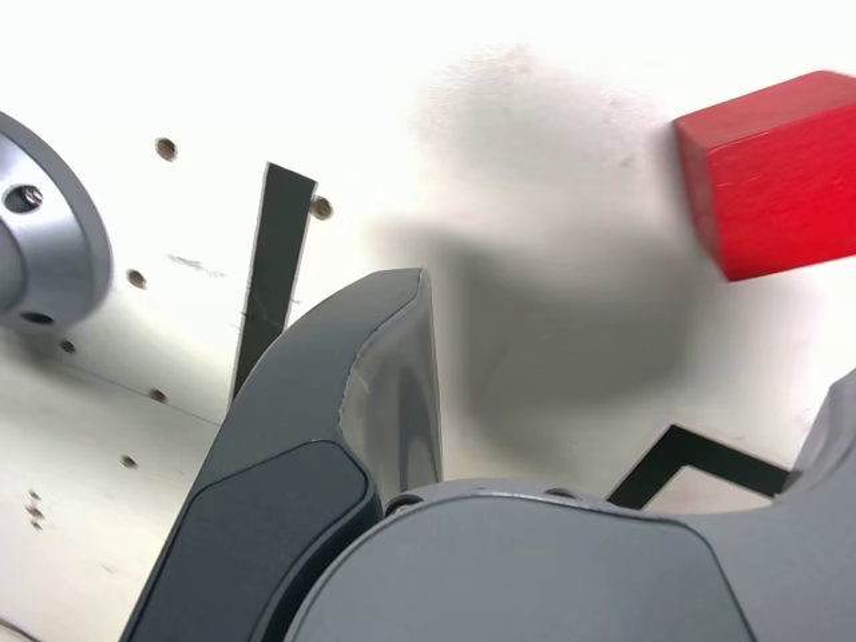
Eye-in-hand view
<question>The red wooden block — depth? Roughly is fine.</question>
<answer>The estimated depth of the red wooden block from the camera is 13 cm.</answer>
